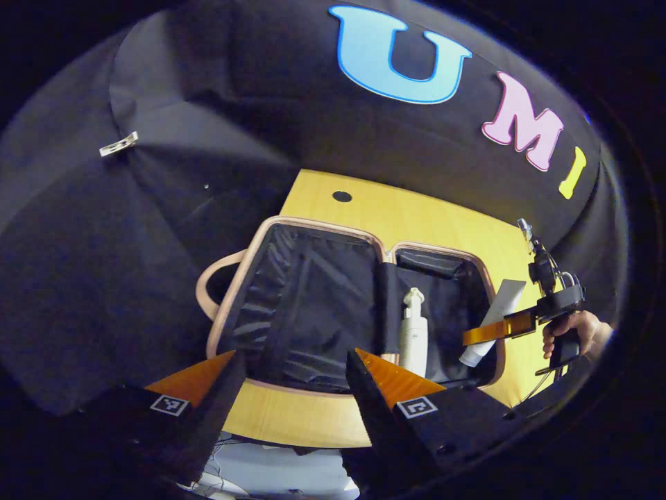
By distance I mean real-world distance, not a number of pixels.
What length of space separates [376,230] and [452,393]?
19.83 inches

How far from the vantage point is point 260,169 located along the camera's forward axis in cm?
62.6

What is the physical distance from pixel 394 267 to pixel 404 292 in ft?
0.179

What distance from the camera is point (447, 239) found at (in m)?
0.576

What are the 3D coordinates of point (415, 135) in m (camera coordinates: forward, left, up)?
(0.472, -0.218, 0.324)

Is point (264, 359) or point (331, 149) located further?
point (331, 149)

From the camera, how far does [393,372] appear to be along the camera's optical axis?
10.7 cm

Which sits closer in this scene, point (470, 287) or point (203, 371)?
point (203, 371)

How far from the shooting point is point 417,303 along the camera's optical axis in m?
0.350

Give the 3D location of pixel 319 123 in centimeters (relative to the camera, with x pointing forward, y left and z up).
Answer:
(47.2, 2.2, 35.1)

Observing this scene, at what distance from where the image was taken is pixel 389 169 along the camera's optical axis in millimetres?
590

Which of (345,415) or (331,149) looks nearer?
(345,415)

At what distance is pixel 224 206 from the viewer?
0.643 metres

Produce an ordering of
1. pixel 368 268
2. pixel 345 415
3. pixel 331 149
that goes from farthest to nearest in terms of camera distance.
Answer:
1. pixel 331 149
2. pixel 368 268
3. pixel 345 415

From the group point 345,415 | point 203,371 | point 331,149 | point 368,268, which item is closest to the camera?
point 203,371

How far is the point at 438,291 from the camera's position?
410 millimetres

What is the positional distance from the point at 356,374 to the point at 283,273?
0.275 m

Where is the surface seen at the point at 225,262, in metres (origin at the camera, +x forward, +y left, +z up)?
(0.343, 0.178, -0.024)

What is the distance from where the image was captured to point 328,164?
60.0 centimetres

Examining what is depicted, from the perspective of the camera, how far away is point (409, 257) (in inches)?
16.83

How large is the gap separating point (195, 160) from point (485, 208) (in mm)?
926

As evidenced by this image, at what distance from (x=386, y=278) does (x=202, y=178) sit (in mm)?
561

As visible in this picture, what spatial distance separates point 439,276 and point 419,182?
1.124 ft
